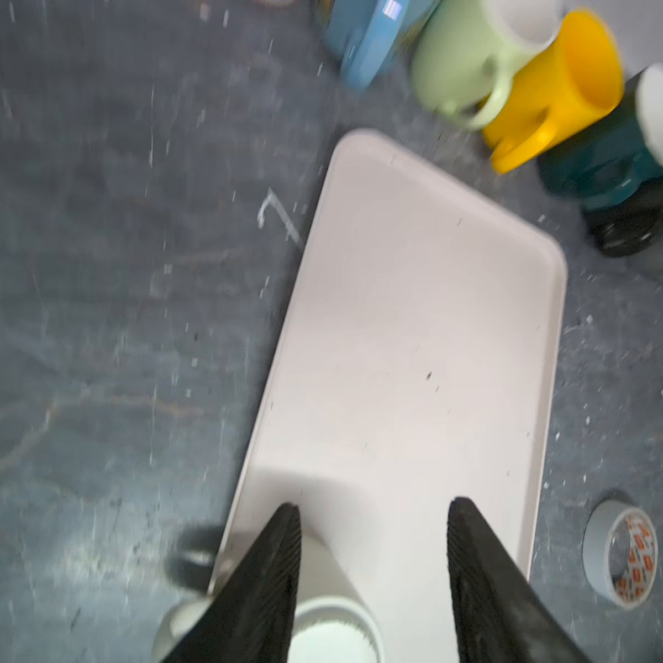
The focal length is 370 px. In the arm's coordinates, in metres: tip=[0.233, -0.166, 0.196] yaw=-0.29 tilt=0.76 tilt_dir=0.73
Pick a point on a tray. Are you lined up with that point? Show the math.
Tray: at (403, 410)
Where the gripper would land if it went straight down: (254, 436)
Error right in the image ≈ 0.117 m
Error up in the image ≈ 0.012 m
Image right, in the arm's axes = (cos(yaw), sin(yaw)) = (cos(-0.29), sin(-0.29)) = (0.958, -0.286)
Image up, in the arm's axes = (-sin(yaw), cos(yaw)) = (0.286, 0.958)
Move = error right × image right + error up × image up = 0.117 × (0.958, -0.286) + 0.012 × (0.286, 0.958) = (0.116, -0.022) m
Target = tip + move = (0.233, -0.166) + (0.116, -0.022) = (0.349, -0.188) m
Distance to move = √(0.116² + (-0.022)²) = 0.118 m
Lined up (within 0.02 m)? 0.118 ≥ 0.02, so no
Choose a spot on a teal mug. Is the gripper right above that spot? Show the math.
Teal mug: at (639, 143)
Where the gripper would land if it went straight down: (254, 436)
Error right in the image ≈ 0.282 m
Error up in the image ≈ 0.217 m
Image right, in the arm's axes = (cos(yaw), sin(yaw)) = (cos(-0.29), sin(-0.29)) = (0.958, -0.286)
Image up, in the arm's axes = (-sin(yaw), cos(yaw)) = (0.286, 0.958)
Move = error right × image right + error up × image up = 0.282 × (0.958, -0.286) + 0.217 × (0.286, 0.958) = (0.332, 0.127) m
Target = tip + move = (0.233, -0.166) + (0.332, 0.127) = (0.565, -0.039) m
Distance to move = √(0.332² + 0.127²) = 0.355 m
Lined up (within 0.02 m)? 0.355 ≥ 0.02, so no
